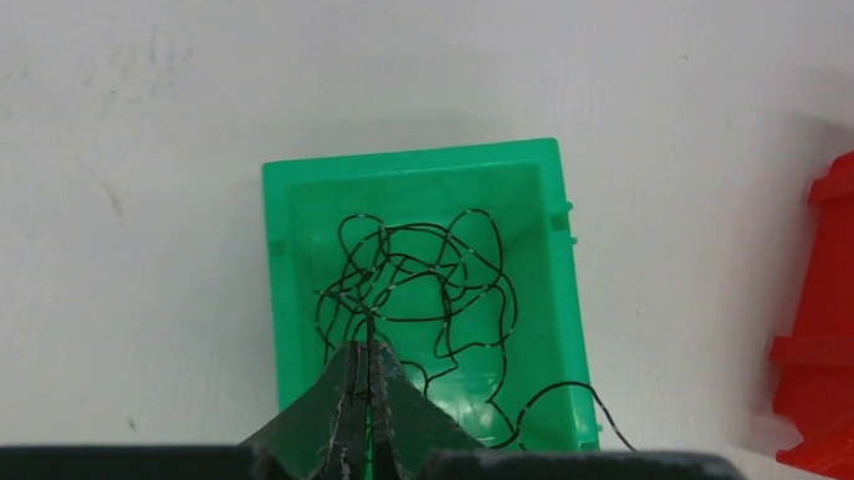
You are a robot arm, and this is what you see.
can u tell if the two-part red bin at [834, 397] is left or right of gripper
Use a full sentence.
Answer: Relative to the gripper, the two-part red bin at [834, 397] is on the right.
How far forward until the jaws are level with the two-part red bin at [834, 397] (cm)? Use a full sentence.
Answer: The forward distance from the fingertips along the tool axis to the two-part red bin at [834, 397] is 3.7 cm.
